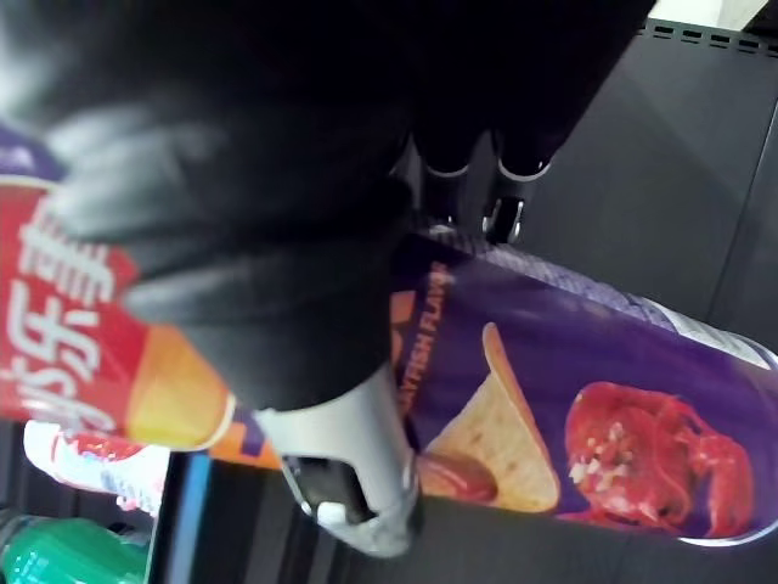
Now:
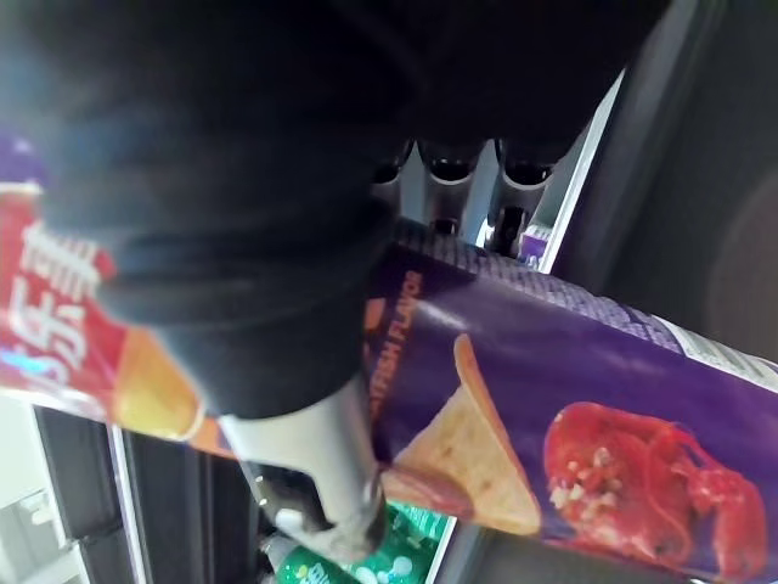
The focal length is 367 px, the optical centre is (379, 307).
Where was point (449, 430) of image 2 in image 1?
moved
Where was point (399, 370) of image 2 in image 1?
moved
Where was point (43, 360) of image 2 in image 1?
moved
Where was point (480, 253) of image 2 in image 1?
on the gripper
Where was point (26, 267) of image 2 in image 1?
moved
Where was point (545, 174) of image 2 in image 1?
on the gripper
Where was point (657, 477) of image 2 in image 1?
moved
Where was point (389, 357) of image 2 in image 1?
moved
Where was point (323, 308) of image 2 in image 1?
on the gripper
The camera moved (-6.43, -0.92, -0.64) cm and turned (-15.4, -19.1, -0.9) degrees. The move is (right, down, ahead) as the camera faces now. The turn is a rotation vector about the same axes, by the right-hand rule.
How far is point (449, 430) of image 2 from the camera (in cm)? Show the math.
In image 1: it moved, so can't triangulate
Depth by eye: about 9.4 cm
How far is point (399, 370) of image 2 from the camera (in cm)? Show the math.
In image 1: it moved, so can't triangulate
Depth by eye: about 9.2 cm
